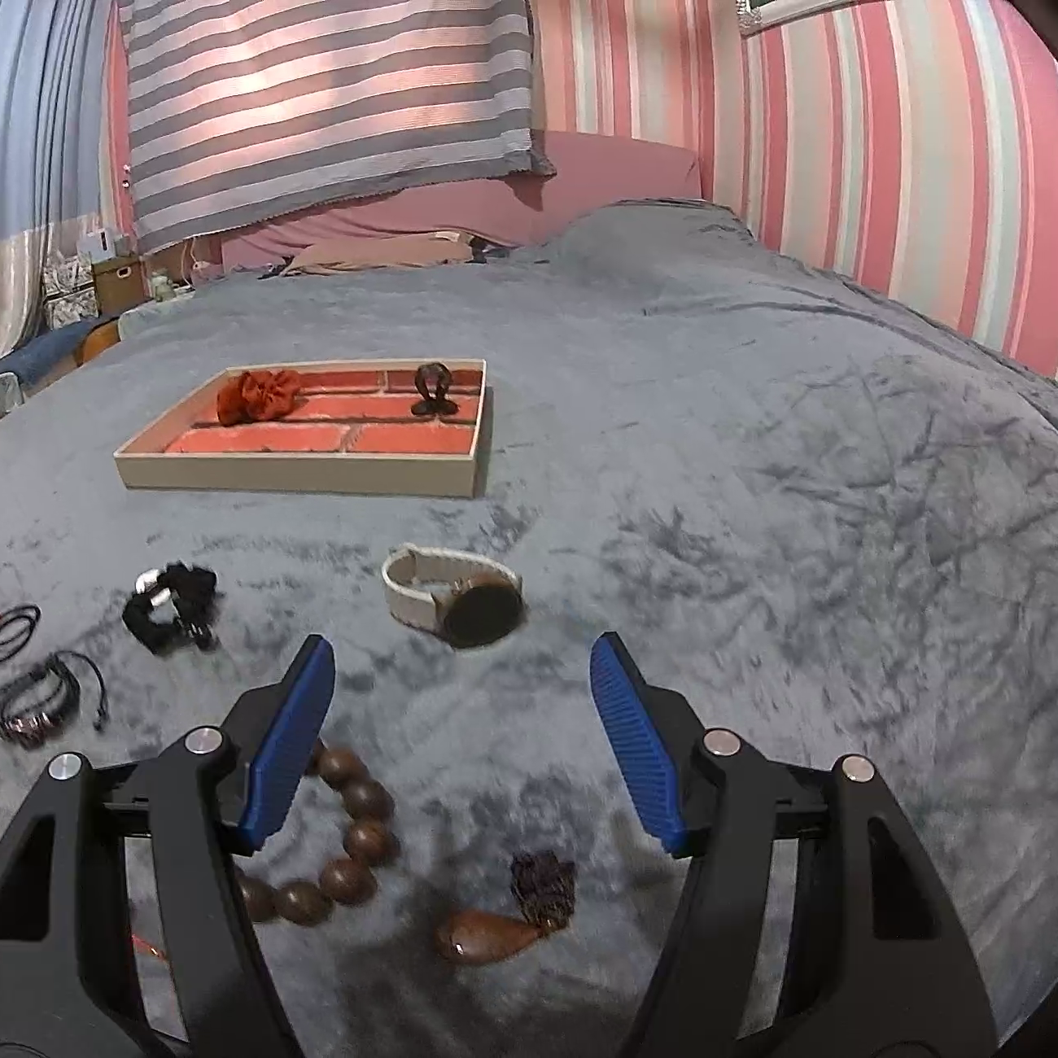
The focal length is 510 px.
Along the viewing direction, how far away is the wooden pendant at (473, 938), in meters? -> The camera is 0.14 m from the wooden pendant at (473, 938).
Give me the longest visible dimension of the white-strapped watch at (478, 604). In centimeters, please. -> Best guess, 8 cm.
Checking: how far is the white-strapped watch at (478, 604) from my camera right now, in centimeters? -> Roughly 25 cm.
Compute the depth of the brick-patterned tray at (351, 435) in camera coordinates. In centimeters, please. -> Somewhere near 47 cm.
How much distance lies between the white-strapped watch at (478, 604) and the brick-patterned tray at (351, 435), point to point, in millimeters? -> They're about 273 mm apart.
